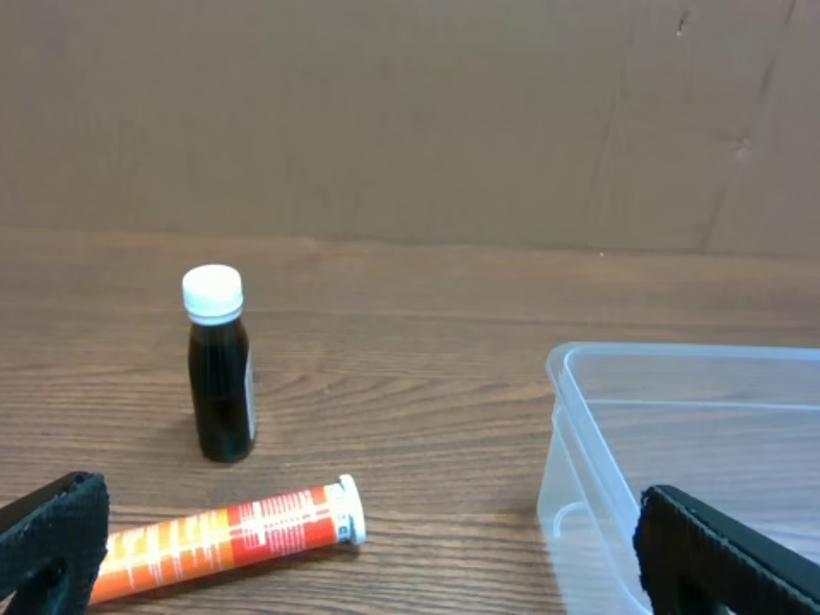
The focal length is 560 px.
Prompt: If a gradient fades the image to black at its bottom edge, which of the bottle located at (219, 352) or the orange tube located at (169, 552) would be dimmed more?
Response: the orange tube

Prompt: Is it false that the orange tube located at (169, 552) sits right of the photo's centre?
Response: yes

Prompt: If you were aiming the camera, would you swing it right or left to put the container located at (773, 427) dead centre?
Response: right

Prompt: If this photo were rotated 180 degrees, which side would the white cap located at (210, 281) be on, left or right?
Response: right

